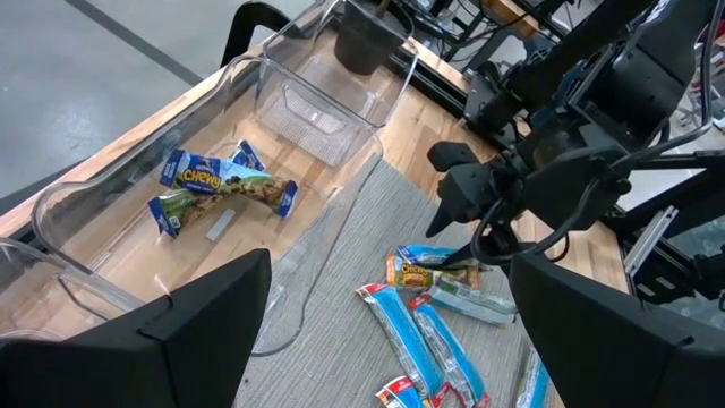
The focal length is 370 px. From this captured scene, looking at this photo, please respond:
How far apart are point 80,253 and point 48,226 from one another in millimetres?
99

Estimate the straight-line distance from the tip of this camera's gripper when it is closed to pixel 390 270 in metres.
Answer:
0.329

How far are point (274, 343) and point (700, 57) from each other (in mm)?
455

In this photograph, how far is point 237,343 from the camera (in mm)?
84

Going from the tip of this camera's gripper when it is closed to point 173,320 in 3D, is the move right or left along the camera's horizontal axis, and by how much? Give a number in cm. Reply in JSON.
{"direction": "left", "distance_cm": 4.4}

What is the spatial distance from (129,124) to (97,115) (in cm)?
10.4

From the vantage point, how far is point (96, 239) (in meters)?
0.304

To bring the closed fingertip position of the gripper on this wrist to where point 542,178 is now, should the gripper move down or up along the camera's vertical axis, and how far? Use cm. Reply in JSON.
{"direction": "up", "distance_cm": 4.3}

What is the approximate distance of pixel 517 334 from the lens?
1.570 feet

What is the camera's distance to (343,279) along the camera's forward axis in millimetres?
401

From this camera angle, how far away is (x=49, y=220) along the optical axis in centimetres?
21.3

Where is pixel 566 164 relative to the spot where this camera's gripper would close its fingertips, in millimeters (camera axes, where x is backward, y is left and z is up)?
(-178, -149, 52)

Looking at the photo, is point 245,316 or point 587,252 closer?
point 245,316

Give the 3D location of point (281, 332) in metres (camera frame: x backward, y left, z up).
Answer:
(-0.338, 0.077, -0.116)

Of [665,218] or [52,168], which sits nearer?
[665,218]

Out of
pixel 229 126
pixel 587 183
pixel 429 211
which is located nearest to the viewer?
pixel 587 183

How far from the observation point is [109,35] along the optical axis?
1549 millimetres

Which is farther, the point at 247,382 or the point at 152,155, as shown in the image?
the point at 152,155

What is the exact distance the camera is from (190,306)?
0.227 ft

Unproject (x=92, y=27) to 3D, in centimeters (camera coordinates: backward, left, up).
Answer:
(-153.0, 115.0, 75.5)

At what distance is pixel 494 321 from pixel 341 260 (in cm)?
21.4

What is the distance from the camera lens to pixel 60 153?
1.195m

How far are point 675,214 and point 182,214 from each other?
0.845 meters

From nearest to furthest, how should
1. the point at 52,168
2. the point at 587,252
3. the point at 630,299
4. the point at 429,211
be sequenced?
the point at 630,299, the point at 429,211, the point at 587,252, the point at 52,168

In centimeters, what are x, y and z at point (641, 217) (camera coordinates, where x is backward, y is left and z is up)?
(-74.1, -56.5, -2.1)

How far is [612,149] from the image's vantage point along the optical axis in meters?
0.282

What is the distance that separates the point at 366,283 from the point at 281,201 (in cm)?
13.1
